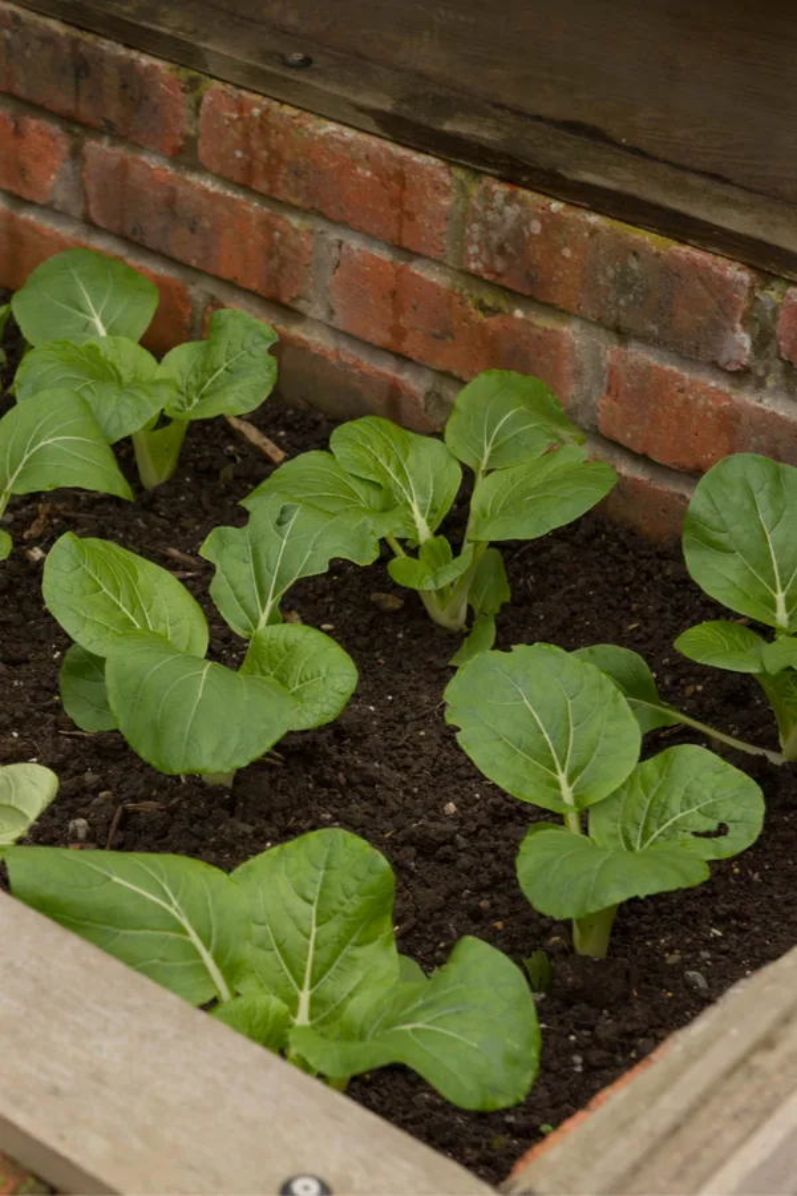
Prompt: How much distance separates the camera from the leafy seedling located at <432, 484>? Answer in a sentence.
Response: The distance from the camera to the leafy seedling located at <432, 484> is 1.50 m.

Prompt: How much distance separates the camera from the point at <539, 724>? Answer in a sentence.
Response: The distance from the camera to the point at <539, 724> is 1.27 m.

Prompt: How much distance separates the camera from the point at <199, 138>? Answer in a sentence.
Response: The distance from the camera to the point at <199, 138> is 1.64 m.

Prompt: How much distance separates the camera from the pale green stem located at <732, 740>? Answer in a sentence.
Response: The distance from the camera to the pale green stem located at <732, 740> is 1.38 m.

Prompt: How much distance separates the camera from the red brick located at <611, 274>? Answer in a sentence.
Response: The distance from the camera to the red brick located at <611, 274> is 1.48 m.

Prompt: How much distance separates the camera from the point at <43, 79>? Answer in a sentence.
Response: The distance from the camera to the point at <43, 79> is 1.71 m.

Prompt: Tell me how far into the scene the point at <781, 382> sits, measured from the camera. Answer in a sentence.
Response: The camera is separated from the point at <781, 382> by 1.44 m.

